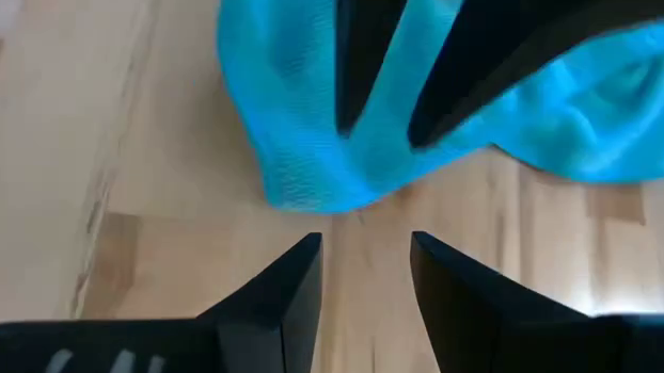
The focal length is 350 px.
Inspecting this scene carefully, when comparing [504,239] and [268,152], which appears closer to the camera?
[268,152]

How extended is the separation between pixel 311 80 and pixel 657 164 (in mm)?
199

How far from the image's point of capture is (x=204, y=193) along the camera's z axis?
0.129m

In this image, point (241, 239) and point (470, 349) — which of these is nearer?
point (470, 349)

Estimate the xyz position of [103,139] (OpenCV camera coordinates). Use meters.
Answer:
(-0.081, -0.017, 0.123)

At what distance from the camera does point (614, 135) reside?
178 millimetres

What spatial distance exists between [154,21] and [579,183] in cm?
21.8

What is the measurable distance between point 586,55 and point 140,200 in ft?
0.715

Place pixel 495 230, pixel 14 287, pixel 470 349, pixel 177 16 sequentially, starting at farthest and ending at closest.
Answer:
pixel 495 230 → pixel 177 16 → pixel 14 287 → pixel 470 349

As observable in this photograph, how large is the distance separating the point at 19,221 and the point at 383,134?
0.134m

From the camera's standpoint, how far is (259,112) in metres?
0.135

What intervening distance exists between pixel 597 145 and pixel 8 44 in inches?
10.11

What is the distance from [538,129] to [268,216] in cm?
13.9

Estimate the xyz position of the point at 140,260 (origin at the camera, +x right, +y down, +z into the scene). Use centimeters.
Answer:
(-6.6, 2.5, 11.8)

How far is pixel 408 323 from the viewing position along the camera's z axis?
0.141 metres

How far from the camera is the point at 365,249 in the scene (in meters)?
0.142

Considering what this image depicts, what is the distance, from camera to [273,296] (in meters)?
0.065

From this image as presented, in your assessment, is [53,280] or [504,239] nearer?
[53,280]

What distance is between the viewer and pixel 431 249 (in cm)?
8.9

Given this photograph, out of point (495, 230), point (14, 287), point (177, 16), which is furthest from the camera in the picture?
point (495, 230)

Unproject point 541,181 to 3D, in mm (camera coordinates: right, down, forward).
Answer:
(108, -2, 176)

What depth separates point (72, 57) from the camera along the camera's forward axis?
12.5 centimetres

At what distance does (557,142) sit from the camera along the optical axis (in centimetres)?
17.3
